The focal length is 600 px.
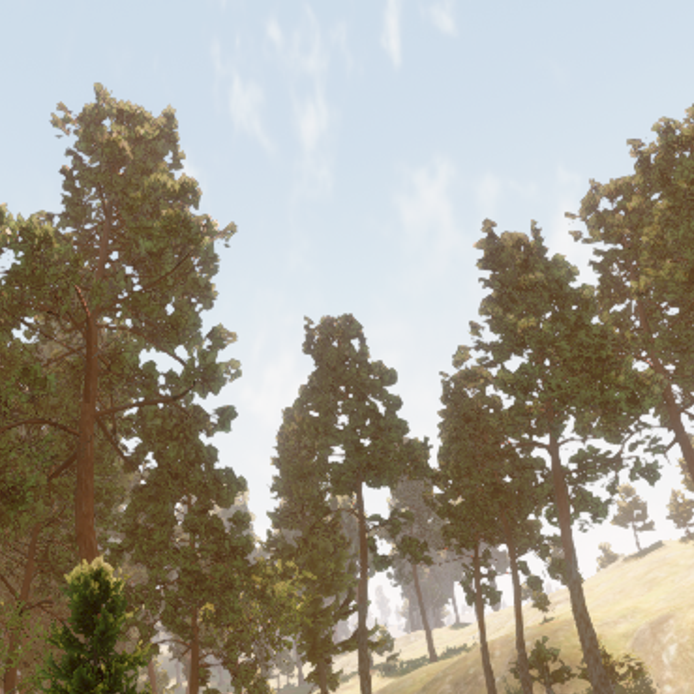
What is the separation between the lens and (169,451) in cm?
3714

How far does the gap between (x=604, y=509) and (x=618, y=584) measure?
3447 cm

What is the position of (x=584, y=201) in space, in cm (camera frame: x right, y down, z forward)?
(1783, -1081, 5229)

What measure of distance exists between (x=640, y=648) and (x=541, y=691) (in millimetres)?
7880

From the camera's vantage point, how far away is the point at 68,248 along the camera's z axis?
125 feet

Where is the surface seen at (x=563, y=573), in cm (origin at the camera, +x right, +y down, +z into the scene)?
(1392, 1512, 4072)

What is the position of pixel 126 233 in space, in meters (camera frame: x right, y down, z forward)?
(-17.57, -8.79, 46.54)

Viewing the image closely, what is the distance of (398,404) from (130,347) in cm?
1948

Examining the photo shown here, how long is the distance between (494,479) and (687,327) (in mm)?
15536

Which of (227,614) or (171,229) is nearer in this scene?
(227,614)

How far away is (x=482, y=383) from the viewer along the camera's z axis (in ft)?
136

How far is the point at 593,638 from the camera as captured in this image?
3209cm

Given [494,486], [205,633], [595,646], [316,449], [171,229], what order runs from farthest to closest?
1. [205,633]
2. [316,449]
3. [494,486]
4. [171,229]
5. [595,646]

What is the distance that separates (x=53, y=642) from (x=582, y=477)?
102ft

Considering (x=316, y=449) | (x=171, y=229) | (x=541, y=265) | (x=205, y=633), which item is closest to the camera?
(x=171, y=229)

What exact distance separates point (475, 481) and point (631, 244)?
2035cm

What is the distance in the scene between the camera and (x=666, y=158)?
45.7 metres

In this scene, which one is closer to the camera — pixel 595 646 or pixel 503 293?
pixel 595 646

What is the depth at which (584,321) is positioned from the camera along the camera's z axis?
38684mm

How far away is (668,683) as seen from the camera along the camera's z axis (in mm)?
41913

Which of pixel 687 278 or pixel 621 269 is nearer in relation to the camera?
pixel 687 278

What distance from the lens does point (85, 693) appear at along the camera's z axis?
13589 mm

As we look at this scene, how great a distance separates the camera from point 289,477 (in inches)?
1694
